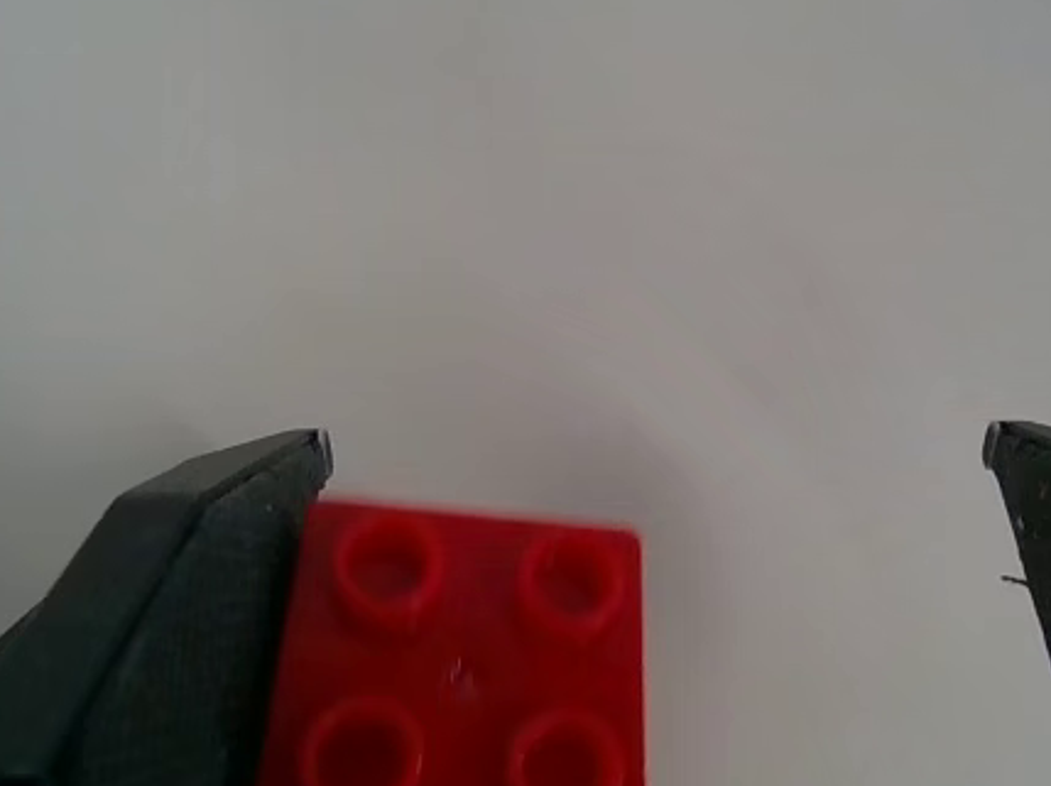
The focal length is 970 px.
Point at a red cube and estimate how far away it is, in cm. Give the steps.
Position in the image: (464, 694)
Edge pixels: (274, 689), (642, 698)
Apparent span = sqrt((642 - 274)**2 + (698 - 689)**2) = 368 px
Physical span ~ 3.3 cm
Depth = focal length * physical span / apparent span = 970 * 3.3 / 368 = 8.7 cm
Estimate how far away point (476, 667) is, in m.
0.088
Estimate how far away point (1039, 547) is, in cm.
9.3
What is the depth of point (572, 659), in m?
0.091
